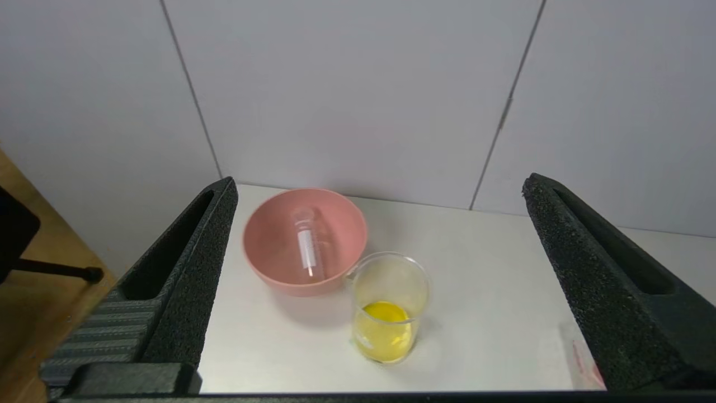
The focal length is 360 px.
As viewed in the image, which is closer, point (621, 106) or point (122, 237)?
point (621, 106)

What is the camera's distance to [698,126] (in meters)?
0.401

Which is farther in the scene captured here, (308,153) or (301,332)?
(308,153)

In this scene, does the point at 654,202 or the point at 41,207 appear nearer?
the point at 654,202

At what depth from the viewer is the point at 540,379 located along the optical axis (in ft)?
1.301

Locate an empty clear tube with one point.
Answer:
(309, 249)

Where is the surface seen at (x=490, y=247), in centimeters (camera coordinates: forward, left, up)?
(51.4, -19.5, -7.0)

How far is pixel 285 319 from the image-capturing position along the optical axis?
0.443 metres

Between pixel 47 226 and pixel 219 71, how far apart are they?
1.542m

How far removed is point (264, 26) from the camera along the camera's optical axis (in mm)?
392

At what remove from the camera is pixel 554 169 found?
475 mm

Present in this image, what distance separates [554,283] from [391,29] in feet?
1.246

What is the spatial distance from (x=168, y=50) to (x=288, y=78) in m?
0.145

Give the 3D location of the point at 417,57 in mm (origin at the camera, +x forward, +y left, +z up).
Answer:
(394, -69, 155)

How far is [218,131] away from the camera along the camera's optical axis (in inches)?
20.19

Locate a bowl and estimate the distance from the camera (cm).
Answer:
[343,236], 48.3 cm

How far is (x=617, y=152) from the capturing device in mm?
441

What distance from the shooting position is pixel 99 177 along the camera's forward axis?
628 mm

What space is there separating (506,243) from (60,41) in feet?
2.060
